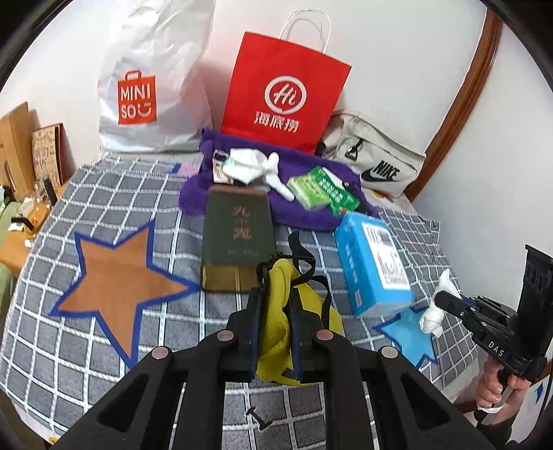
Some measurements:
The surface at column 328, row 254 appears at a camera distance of 32.9 centimeters.
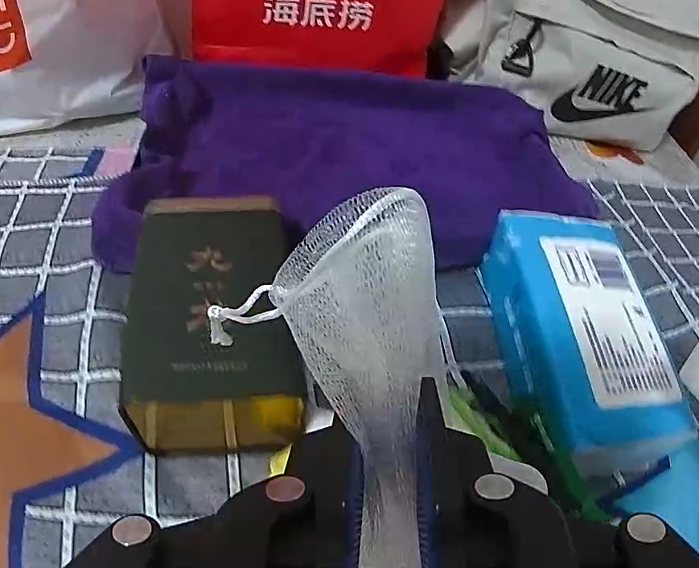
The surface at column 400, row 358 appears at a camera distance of 11.1 centimeters.
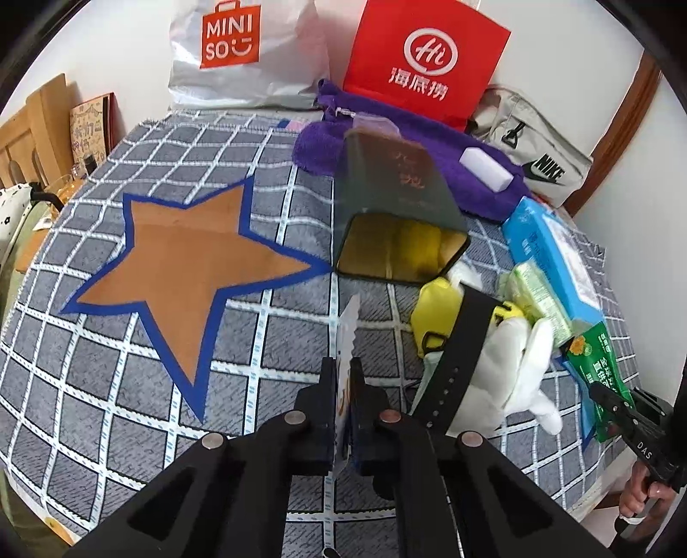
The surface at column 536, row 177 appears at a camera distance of 38.3 centimeters.
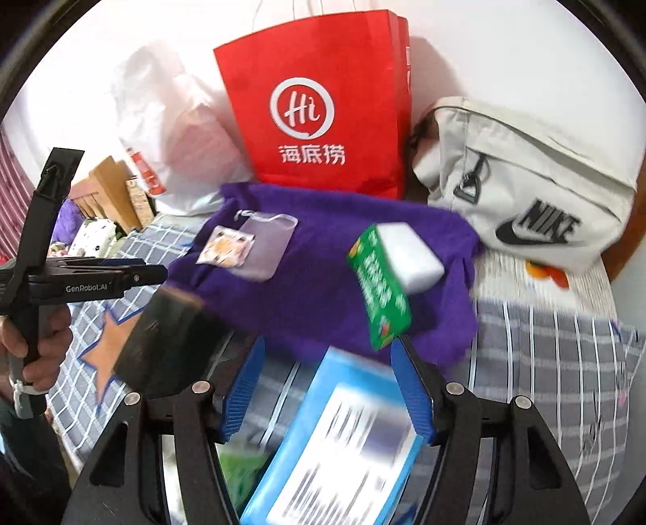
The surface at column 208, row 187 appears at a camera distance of 35.4 centimeters.
